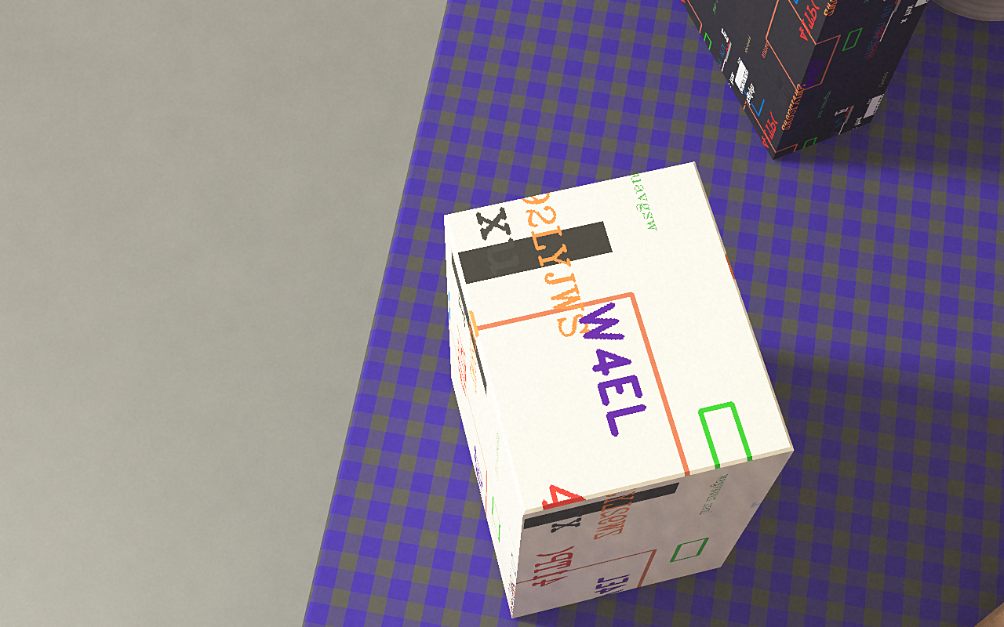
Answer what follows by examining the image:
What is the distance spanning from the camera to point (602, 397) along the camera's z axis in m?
0.345

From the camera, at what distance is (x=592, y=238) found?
36.2 centimetres

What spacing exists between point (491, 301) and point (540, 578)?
0.285 ft

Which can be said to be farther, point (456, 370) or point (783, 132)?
point (783, 132)

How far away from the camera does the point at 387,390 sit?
1.531 feet

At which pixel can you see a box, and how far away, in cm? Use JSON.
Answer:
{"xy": [608, 386], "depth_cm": 34.6}

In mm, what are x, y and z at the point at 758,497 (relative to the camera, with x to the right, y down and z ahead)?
(65, 47, 375)

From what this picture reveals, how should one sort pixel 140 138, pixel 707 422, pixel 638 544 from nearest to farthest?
pixel 707 422 → pixel 638 544 → pixel 140 138

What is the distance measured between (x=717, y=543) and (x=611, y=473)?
8.8 cm

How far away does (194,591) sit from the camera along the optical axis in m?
1.281

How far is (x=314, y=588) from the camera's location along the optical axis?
44.1 centimetres

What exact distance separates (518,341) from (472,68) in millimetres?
189

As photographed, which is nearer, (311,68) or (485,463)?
(485,463)

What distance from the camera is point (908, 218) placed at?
1.621 ft

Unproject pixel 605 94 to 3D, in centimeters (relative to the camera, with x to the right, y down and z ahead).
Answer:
(3.6, -7.6, 51.2)

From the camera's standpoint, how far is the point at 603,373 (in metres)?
0.348

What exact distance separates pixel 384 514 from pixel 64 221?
1.057 metres

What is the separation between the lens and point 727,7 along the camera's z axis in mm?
489
